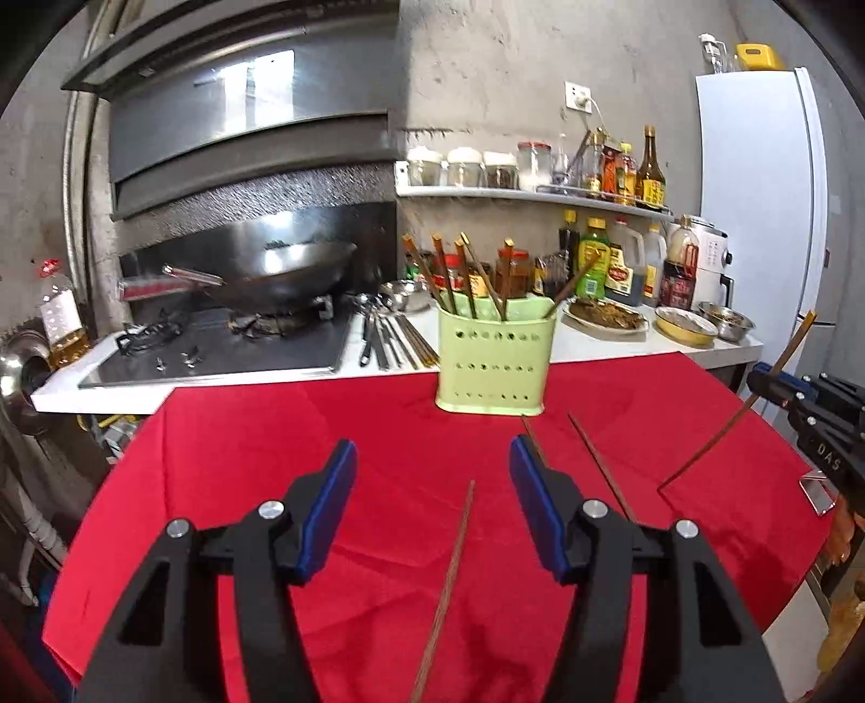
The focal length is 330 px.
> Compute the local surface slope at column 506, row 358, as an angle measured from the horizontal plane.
87°
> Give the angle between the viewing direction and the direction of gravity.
63°
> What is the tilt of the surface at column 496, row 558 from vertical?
90°
